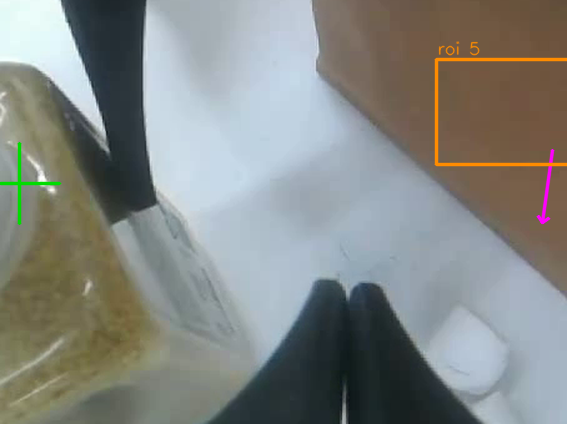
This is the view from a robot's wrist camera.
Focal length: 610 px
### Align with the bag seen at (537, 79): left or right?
right

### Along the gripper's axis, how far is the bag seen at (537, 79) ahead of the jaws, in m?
0.044 m

